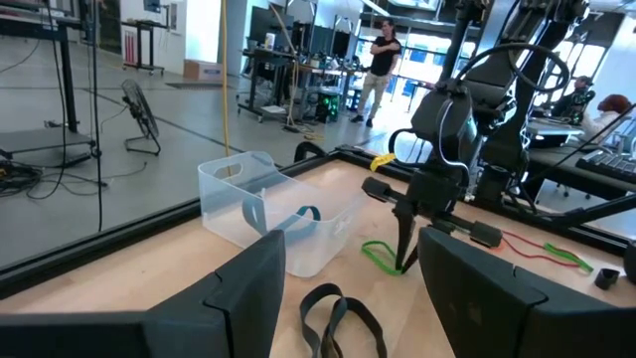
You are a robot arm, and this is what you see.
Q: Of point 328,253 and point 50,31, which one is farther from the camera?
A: point 50,31
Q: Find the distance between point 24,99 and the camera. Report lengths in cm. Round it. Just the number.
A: 318
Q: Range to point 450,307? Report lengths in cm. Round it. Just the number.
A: 8
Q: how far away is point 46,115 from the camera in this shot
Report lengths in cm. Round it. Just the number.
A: 288
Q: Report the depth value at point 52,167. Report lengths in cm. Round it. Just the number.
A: 218
